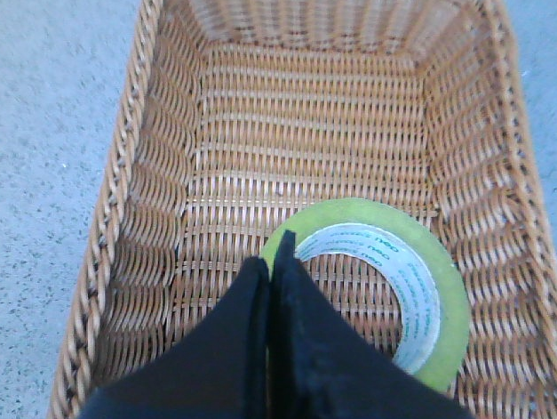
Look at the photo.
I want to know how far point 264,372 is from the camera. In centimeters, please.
The camera is 8.6 cm from point 264,372.
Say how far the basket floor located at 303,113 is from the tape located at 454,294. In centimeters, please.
Looks like 16.8 cm.
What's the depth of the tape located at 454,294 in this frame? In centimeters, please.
22.5 cm or so.
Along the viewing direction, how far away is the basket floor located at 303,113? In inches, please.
The depth is 12.8 in.
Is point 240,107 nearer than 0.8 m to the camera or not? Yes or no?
Yes
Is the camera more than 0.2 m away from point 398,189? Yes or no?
Yes
